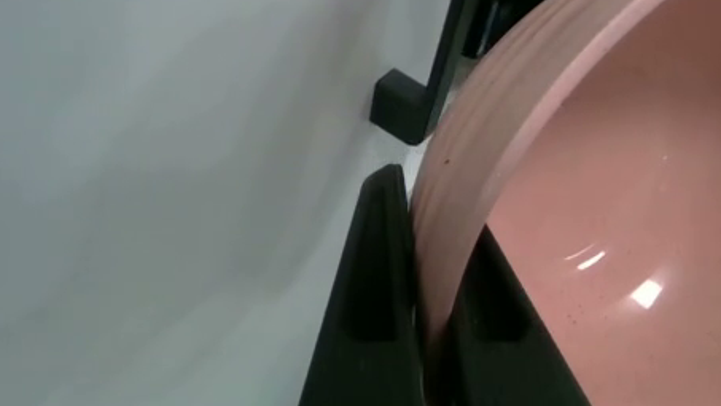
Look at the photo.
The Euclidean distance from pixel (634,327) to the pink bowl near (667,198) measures 4.3 centimetres.
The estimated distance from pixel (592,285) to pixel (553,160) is 4.7 centimetres.
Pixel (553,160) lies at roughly 14.3 centimetres from the camera.
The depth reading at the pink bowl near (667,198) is 15.8 centimetres.
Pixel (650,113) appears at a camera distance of 14.4 centimetres.
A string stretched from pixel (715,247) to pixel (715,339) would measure 3.0 centimetres.
